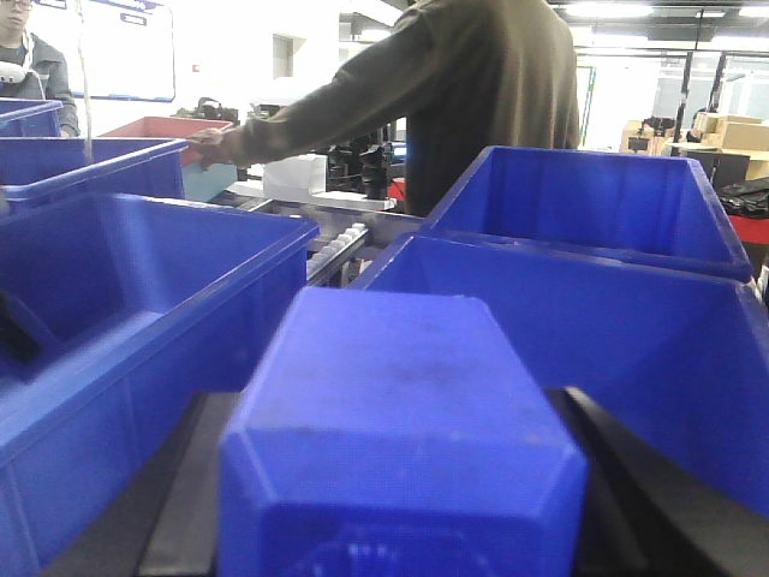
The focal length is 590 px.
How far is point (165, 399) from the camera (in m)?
0.51
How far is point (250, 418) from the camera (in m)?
0.07
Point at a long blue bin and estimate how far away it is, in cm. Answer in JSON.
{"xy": [626, 207], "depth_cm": 105.0}
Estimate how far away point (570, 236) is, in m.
1.09
